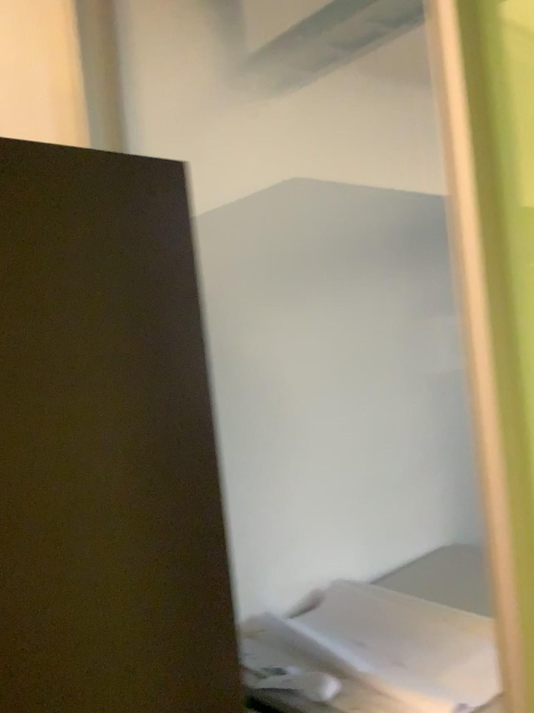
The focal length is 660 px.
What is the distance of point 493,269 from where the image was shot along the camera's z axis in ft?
2.89

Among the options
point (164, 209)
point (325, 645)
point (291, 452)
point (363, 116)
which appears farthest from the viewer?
point (363, 116)

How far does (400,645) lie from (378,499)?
0.63 meters

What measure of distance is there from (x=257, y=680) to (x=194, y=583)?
2.35 feet

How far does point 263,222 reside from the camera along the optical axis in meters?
2.01

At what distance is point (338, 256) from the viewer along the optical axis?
222 centimetres

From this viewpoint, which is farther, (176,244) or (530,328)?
(176,244)

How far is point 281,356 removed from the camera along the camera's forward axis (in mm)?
2027

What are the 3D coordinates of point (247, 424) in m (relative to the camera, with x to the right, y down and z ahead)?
(-0.06, 0.20, 1.92)

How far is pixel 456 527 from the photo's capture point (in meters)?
2.38

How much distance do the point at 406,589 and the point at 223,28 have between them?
5.92 feet

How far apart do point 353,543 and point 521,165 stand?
1564mm

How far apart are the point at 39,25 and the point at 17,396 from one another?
3.58 feet

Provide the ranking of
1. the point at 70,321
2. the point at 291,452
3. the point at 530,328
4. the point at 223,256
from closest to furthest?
1. the point at 530,328
2. the point at 70,321
3. the point at 223,256
4. the point at 291,452

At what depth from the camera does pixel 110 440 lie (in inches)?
39.7

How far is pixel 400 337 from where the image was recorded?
7.93 feet

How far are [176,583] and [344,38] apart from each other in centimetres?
193

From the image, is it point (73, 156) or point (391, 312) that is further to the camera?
point (391, 312)

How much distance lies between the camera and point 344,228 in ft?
7.36

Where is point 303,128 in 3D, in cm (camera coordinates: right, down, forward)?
(12, -74, 214)

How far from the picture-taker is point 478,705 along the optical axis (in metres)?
1.38

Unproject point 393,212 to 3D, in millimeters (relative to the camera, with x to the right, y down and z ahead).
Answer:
(465, -525, 2415)

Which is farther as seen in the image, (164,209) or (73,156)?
(164,209)
